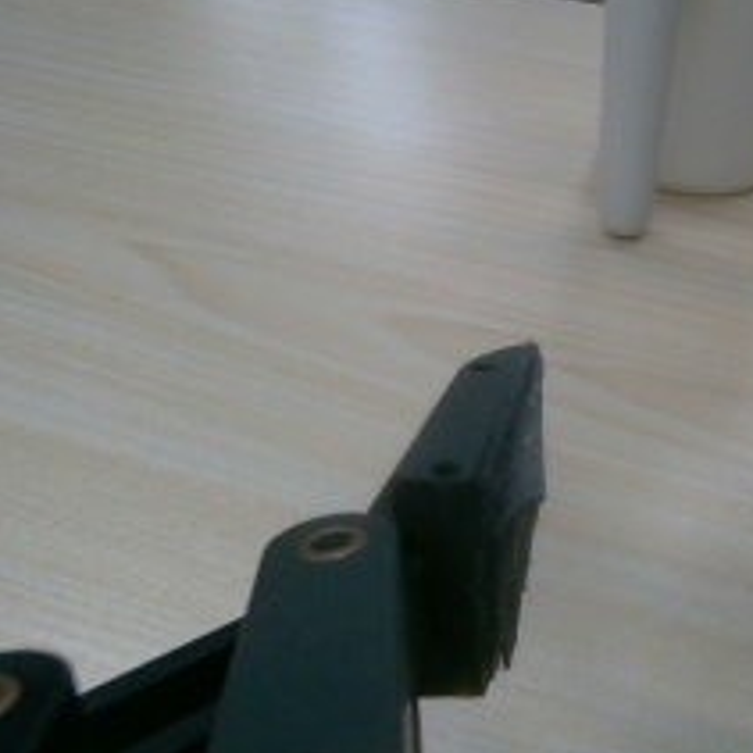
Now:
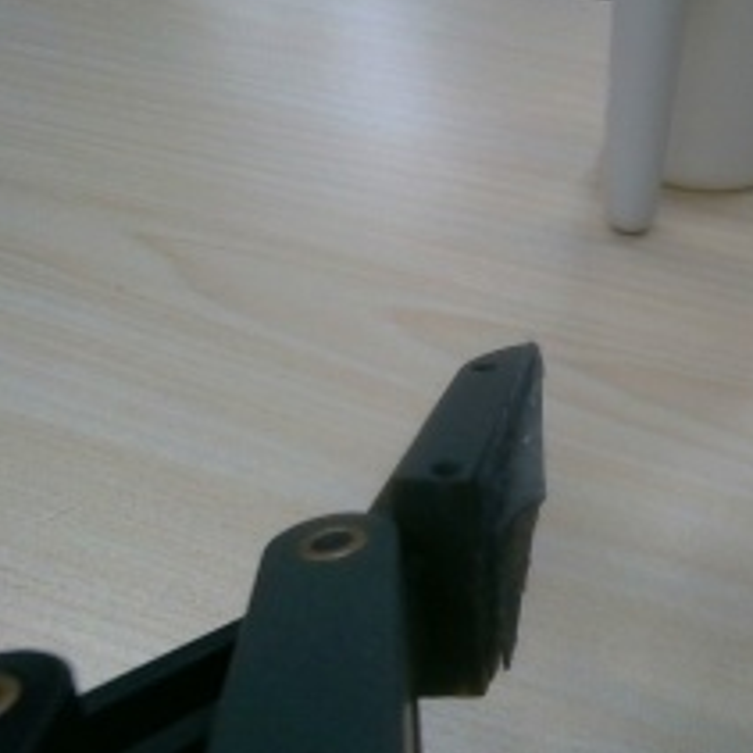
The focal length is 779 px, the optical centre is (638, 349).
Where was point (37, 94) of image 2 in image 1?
[34, 105]
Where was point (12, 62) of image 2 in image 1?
[9, 73]
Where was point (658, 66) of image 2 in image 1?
[651, 71]
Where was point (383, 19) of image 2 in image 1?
[379, 27]
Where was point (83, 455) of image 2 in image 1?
[80, 463]
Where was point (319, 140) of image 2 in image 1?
[315, 148]
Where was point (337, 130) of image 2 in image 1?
[333, 137]
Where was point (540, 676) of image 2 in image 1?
[536, 680]
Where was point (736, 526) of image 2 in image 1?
[732, 529]
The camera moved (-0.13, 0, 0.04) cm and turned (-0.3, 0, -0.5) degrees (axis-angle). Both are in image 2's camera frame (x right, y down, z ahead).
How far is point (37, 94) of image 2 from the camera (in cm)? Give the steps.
Match in image 1: (34, 105)
Lens distortion: small
With the camera's turn undone = (34, 105) rotated by (0.3, 0, 0.5) degrees = (35, 95)
Parallax in x = 35 - 37 = -2 px, too small to triangulate
Depth by eye: about 29.3 cm
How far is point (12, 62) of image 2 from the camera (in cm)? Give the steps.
Match in image 1: (9, 73)
Lens distortion: small
With the camera's turn undone = (9, 73) rotated by (0.3, 0, 0.5) degrees = (10, 63)
Parallax in x = 10 - 12 = -2 px, too small to triangulate
Depth by eye: about 31.4 cm
